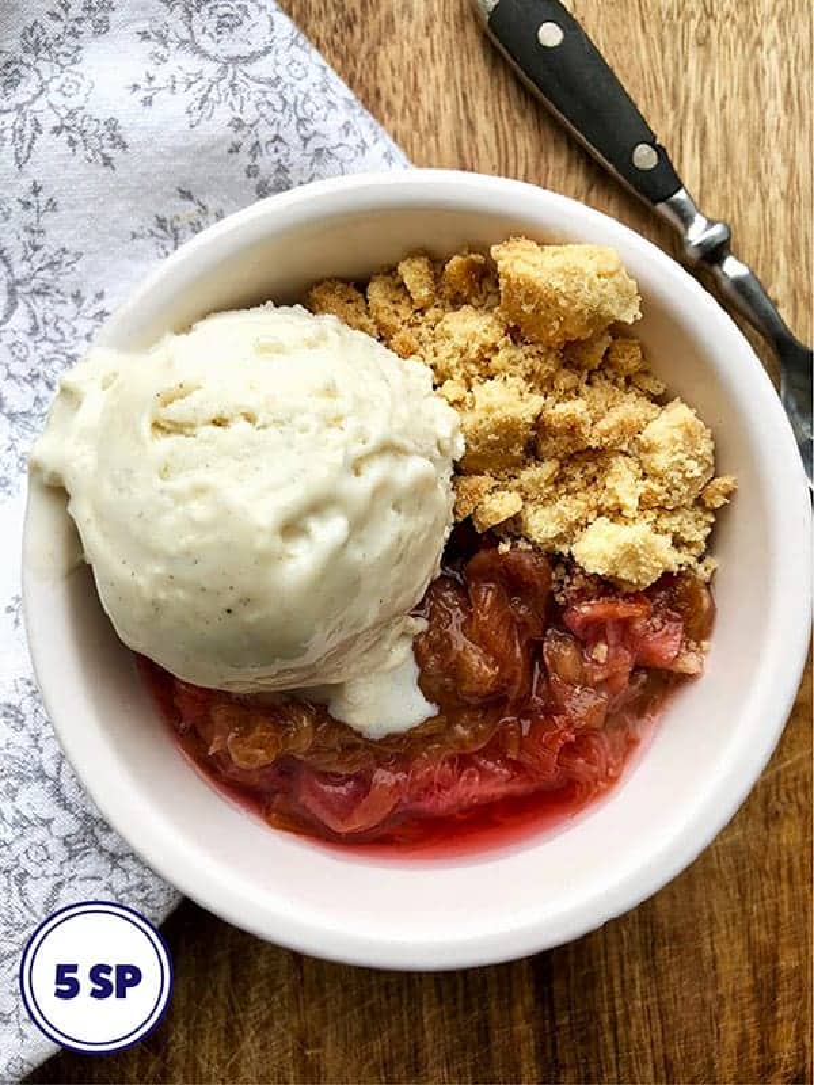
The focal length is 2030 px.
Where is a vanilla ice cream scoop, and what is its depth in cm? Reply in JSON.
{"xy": [255, 497], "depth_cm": 28.6}
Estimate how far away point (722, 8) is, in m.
0.348
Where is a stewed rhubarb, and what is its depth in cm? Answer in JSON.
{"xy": [489, 692], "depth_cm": 31.3}
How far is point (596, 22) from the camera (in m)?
0.346
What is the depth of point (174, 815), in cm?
31.6
